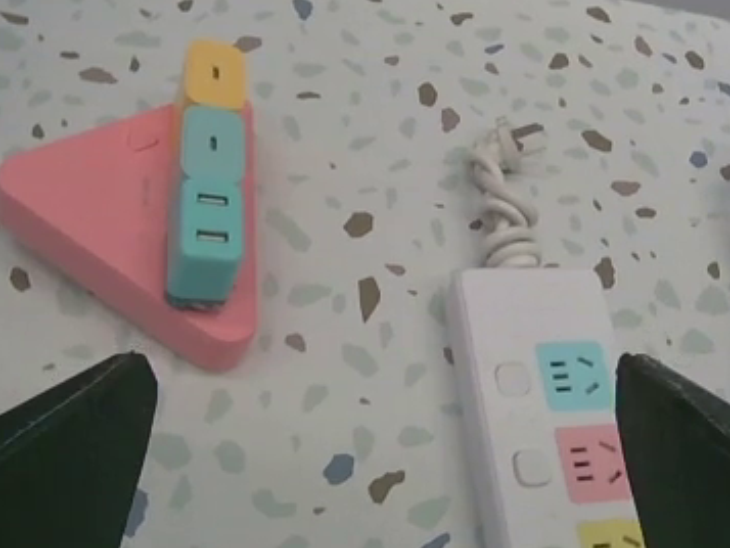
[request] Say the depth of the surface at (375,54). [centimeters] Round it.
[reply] 51 centimeters
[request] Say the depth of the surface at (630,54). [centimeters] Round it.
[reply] 55 centimeters
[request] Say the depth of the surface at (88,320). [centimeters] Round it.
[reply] 38 centimeters
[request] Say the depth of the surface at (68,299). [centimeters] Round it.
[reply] 39 centimeters
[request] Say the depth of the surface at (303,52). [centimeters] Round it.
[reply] 50 centimeters
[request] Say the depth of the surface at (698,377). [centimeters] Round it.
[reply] 42 centimeters
